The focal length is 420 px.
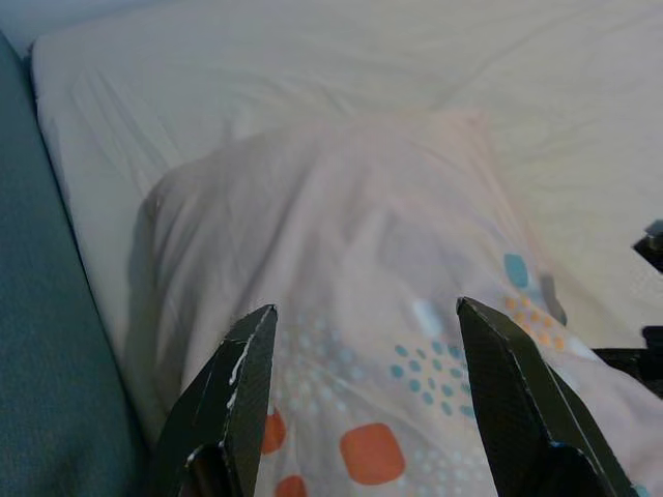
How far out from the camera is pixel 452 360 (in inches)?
9.97

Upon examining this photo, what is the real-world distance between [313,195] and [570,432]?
26.3cm

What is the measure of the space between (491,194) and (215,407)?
333mm

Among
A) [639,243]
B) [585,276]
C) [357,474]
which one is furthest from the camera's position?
[585,276]

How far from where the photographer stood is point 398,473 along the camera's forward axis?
21.2 cm

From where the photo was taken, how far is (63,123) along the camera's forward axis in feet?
1.689

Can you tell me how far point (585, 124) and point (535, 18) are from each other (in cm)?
35.1

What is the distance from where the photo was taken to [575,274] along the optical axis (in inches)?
17.68

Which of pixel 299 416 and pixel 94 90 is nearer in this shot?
pixel 299 416

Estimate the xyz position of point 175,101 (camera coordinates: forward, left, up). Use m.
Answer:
(0.549, 0.206, 0.189)

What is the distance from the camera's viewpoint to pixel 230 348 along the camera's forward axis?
0.295 feet

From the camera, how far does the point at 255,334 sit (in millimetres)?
95

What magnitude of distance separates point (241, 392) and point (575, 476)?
0.060 m

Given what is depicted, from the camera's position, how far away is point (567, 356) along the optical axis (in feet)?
0.848

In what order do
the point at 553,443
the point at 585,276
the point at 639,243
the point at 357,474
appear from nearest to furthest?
the point at 553,443 → the point at 357,474 → the point at 639,243 → the point at 585,276

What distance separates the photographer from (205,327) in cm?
29.7

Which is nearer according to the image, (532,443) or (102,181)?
(532,443)

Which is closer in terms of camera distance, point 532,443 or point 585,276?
point 532,443

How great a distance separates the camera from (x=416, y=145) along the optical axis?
1.196 feet

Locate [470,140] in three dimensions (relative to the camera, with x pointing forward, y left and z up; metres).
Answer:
(0.407, -0.133, 0.103)

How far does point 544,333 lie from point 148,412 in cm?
30.9

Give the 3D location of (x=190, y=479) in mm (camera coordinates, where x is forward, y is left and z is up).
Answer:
(65, 22, -37)

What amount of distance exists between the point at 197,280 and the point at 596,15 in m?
0.936
